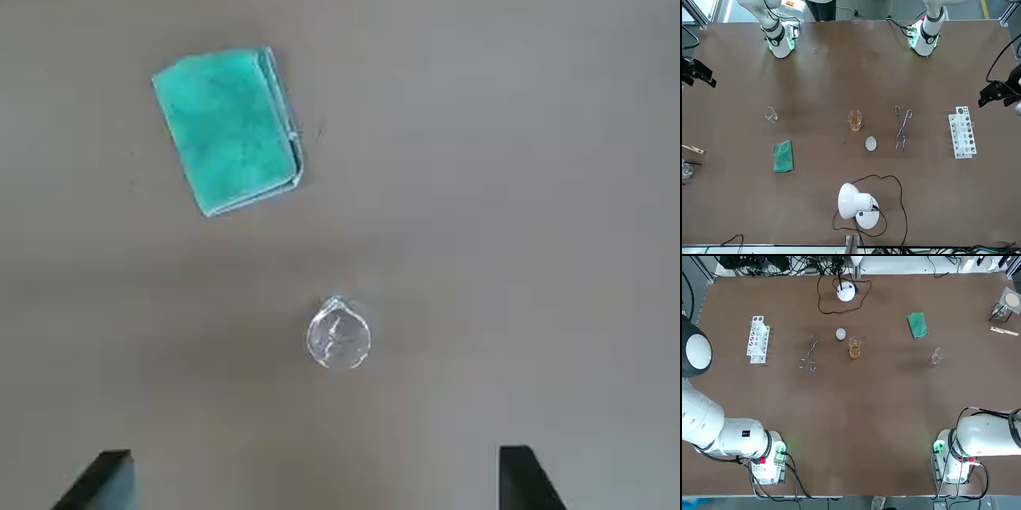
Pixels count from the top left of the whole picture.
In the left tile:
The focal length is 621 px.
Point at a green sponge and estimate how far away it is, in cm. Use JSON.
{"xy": [230, 128], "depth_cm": 60.3}
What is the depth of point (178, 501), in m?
0.681
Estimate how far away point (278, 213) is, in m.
0.630
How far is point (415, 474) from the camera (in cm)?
66.6
